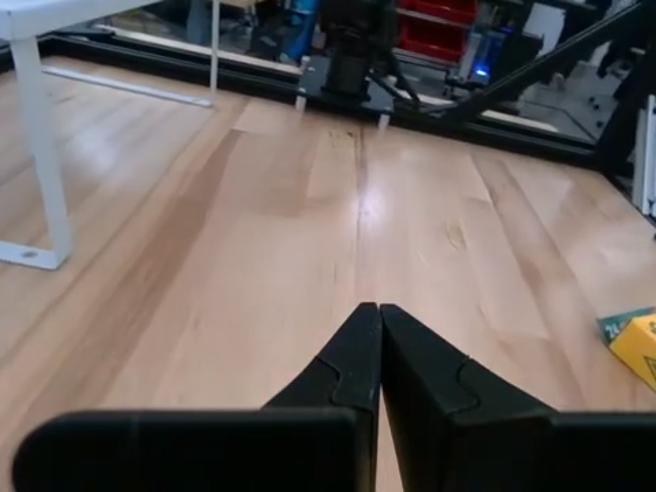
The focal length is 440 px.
From the viewpoint of this photo, the surface at (427, 439) is 6.6 centimeters away.
In the comparison between the surface at (586, 34) and the surface at (19, 278), the closer to the camera is the surface at (19, 278).
In this image, the depth of the surface at (499, 256) is roughly 36.2 centimeters.
Taking the surface at (543, 163) as the reference, the surface at (502, 23) is farther away by 277.4 centimeters.
Looking through the camera, the surface at (509, 309) is about 30.5 centimeters away.
Measured in 3D, the distance from the surface at (499, 256) to the surface at (502, 23) is 363.6 centimeters.
